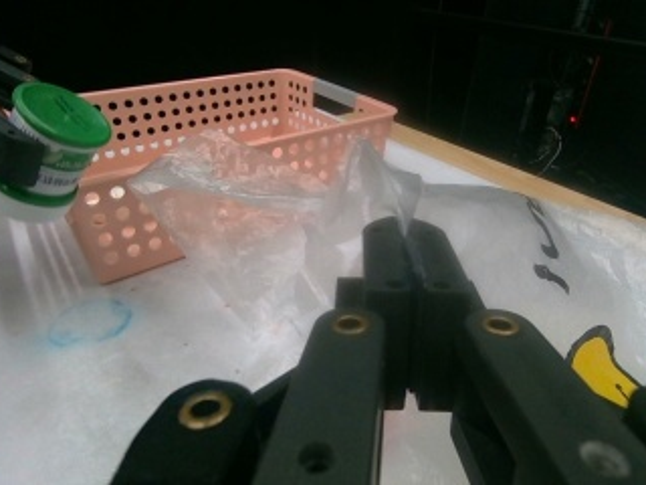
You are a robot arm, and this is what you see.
| foreground pick, the spot at pixel <295, 85> vs the spot at pixel <374, 259> | The spot at pixel <374, 259>. |
| foreground pick, the spot at pixel <431, 453> vs the spot at pixel <73, 59> | The spot at pixel <431, 453>. |
| foreground pick, the spot at pixel <285, 154> vs the jar at pixel <47, 152> | The jar at pixel <47, 152>. |
| foreground pick, the spot at pixel <570, 47> vs the spot at pixel <346, 69> | The spot at pixel <570, 47>. |
| d(the spot at pixel <374, 259>, the jar at pixel <47, 152>) | 17 cm. |
